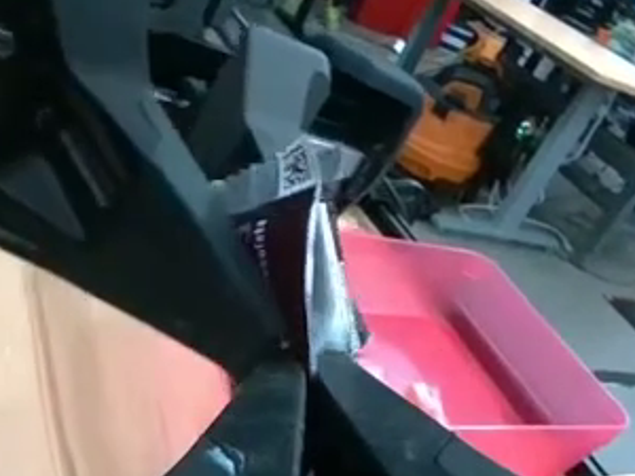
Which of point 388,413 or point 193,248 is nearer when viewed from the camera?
point 388,413

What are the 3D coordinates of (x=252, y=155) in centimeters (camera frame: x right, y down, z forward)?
(-1.4, -1.7, 14.4)

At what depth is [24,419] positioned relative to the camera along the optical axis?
336mm

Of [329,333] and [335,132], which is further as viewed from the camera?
[335,132]

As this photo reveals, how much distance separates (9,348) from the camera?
0.372 meters

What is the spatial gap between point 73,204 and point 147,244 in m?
0.022

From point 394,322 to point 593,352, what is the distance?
239.3 centimetres

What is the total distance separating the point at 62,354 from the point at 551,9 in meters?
4.297

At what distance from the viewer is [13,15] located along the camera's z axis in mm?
114

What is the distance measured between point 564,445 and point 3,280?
0.365m

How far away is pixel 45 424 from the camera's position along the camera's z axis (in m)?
0.341

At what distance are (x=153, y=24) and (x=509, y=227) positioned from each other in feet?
10.569

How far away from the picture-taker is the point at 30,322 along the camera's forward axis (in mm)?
395

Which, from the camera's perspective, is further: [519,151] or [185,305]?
[519,151]

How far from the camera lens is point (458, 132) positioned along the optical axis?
3.146 m

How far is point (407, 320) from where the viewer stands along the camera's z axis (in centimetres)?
58.2

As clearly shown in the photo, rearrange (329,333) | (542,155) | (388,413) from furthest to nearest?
1. (542,155)
2. (329,333)
3. (388,413)

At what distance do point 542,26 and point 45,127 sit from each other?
10.521 ft

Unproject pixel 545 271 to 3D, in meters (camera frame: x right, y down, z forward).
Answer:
(1.008, 0.155, 3.190)

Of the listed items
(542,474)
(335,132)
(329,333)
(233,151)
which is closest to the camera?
(329,333)

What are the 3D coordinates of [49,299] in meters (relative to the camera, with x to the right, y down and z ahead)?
(-0.169, 0.038, 0.420)

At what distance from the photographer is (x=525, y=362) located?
0.537 m

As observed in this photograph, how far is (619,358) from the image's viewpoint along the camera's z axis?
2.753 meters
